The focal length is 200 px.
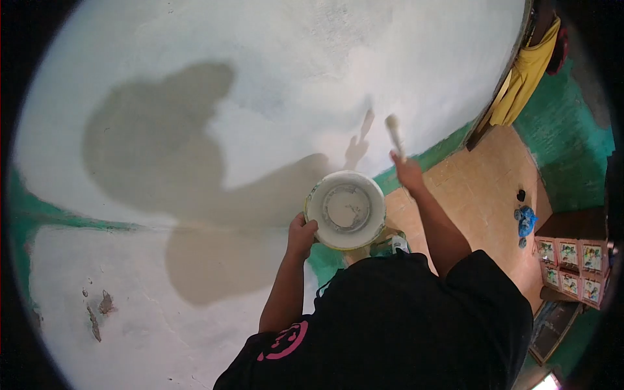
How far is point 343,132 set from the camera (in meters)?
0.586

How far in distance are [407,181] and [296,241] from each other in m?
0.296

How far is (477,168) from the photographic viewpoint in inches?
59.34

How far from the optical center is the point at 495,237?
4.992ft

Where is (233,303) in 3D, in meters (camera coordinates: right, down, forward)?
(-0.323, 0.405, 0.670)

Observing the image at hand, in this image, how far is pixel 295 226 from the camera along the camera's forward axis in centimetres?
45.8

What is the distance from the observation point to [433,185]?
1.743 meters

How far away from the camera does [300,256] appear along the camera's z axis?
1.419 ft

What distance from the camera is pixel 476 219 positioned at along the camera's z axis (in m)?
1.525

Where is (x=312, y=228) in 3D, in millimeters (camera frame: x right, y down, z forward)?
(-7, 59, 438)

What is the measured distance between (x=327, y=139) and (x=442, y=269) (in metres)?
0.487

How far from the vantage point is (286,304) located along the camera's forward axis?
410 millimetres

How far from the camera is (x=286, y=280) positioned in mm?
423

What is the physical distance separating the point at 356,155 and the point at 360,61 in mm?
448

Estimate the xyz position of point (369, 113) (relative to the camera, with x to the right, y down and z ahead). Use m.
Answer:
(0.161, -0.264, 0.542)
